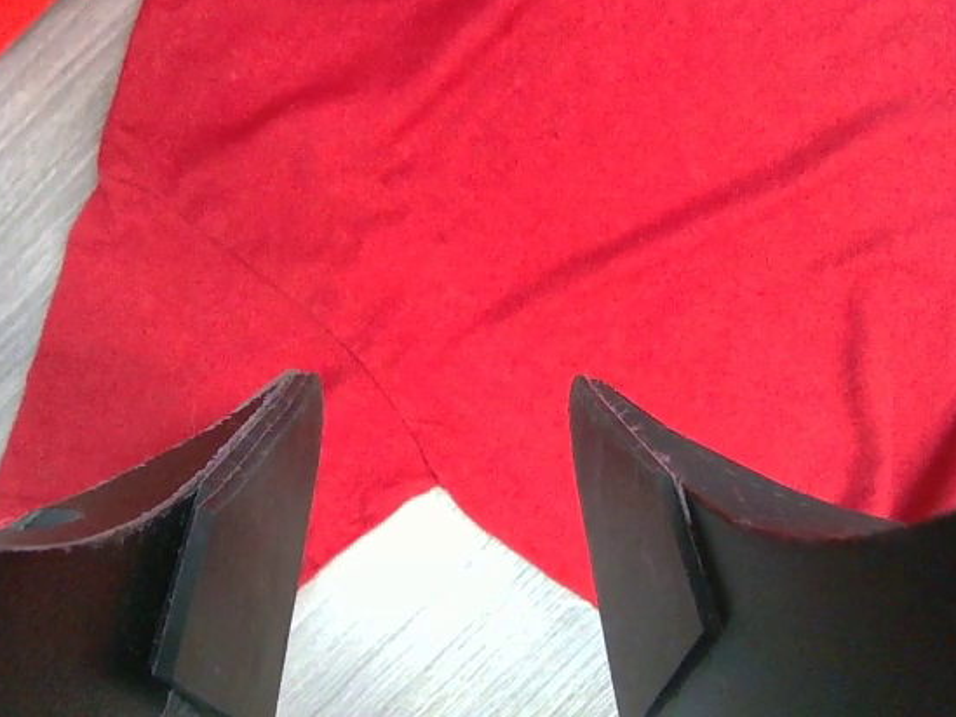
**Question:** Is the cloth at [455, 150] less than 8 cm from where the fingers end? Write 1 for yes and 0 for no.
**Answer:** 0

